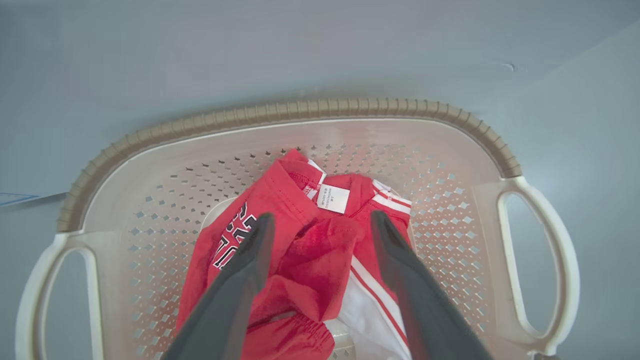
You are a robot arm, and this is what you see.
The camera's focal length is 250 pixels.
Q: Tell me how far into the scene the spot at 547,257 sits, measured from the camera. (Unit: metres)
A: 0.335
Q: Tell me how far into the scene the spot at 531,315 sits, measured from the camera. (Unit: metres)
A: 0.328
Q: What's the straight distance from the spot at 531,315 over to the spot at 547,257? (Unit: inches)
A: 3.3
